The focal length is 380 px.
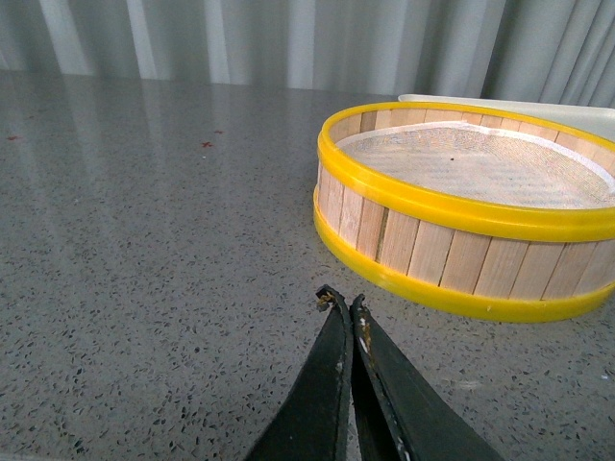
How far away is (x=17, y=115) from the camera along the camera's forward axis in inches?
19.66

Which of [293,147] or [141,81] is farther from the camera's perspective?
[141,81]

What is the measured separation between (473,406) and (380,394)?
11.7 centimetres

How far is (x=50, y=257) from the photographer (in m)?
0.238

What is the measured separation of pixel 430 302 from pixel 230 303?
0.364ft

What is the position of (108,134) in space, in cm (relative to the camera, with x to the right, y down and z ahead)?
(-23.4, -11.9, 44.8)

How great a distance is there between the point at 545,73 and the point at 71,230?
2.508 feet

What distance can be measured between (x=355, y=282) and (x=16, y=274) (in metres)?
0.200

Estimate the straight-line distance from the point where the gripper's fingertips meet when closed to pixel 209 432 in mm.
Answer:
85

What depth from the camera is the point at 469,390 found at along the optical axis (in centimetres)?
16.8

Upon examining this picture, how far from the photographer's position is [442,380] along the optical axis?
172 millimetres

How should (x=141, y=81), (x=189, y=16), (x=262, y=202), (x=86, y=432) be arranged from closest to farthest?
(x=86, y=432), (x=262, y=202), (x=189, y=16), (x=141, y=81)

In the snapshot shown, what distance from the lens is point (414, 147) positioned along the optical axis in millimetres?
358

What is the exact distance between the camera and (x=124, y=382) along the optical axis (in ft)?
0.536

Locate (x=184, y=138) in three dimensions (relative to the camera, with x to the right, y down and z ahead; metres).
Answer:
(-0.143, -0.114, 0.448)

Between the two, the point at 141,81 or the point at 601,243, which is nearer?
the point at 601,243

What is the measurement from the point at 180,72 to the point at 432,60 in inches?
18.74

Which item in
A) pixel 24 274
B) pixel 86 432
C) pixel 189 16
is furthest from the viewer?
pixel 189 16

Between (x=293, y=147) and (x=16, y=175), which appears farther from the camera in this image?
(x=293, y=147)

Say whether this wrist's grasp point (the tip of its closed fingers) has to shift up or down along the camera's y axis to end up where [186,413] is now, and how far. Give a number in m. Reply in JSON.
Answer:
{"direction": "down", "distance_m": 0.050}

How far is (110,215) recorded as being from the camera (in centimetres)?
28.6

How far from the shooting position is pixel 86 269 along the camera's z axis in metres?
0.229

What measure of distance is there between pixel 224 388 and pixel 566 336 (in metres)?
0.176

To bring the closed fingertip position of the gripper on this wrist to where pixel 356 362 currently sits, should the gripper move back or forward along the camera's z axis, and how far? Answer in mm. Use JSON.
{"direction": "back", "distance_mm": 19}

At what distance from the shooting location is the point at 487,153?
0.356 meters

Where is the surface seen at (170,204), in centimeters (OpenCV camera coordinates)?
(-10.9, -2.6, 30.7)

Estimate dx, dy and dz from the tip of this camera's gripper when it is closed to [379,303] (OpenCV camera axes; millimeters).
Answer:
(31, 17, 114)
